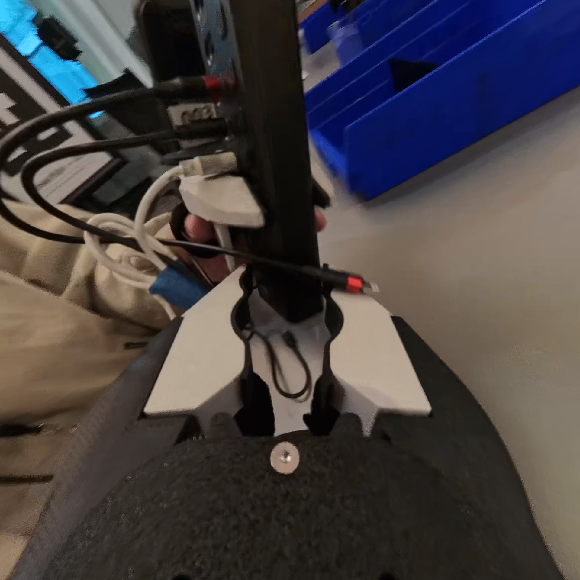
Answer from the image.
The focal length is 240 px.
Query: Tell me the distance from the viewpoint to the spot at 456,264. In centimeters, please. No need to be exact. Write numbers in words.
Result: Twenty-two centimetres
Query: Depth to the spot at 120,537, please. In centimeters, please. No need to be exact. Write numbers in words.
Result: Four centimetres
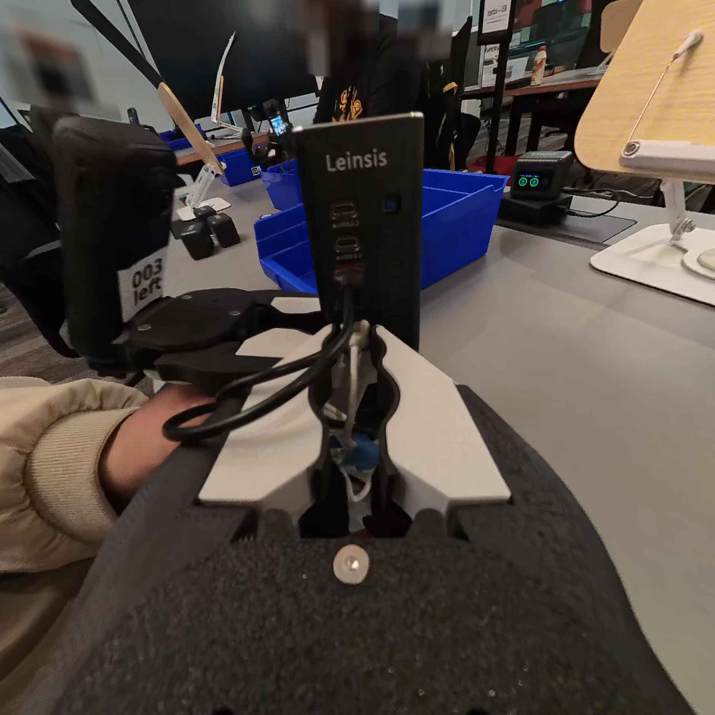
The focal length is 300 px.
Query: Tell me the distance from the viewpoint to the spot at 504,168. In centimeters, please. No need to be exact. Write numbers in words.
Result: Two hundred nineteen centimetres
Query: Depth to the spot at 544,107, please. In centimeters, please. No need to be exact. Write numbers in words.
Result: Two hundred twelve centimetres
